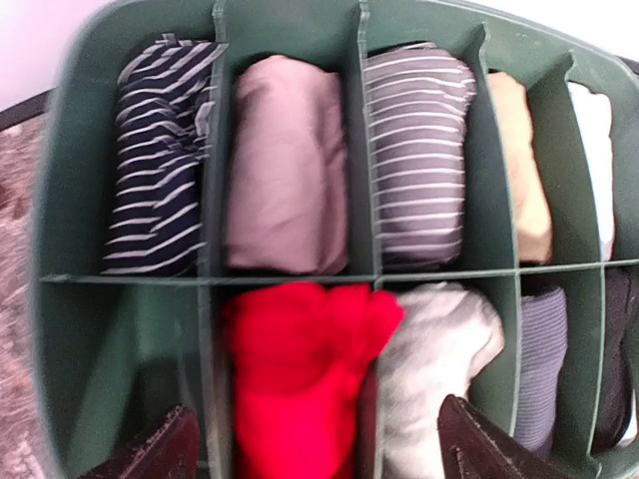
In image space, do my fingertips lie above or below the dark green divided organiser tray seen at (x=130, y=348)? Below.
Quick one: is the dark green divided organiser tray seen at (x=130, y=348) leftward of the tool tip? Yes.
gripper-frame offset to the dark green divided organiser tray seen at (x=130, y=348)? Left by 0.099 m, down by 0.031 m, forward by 0.060 m.
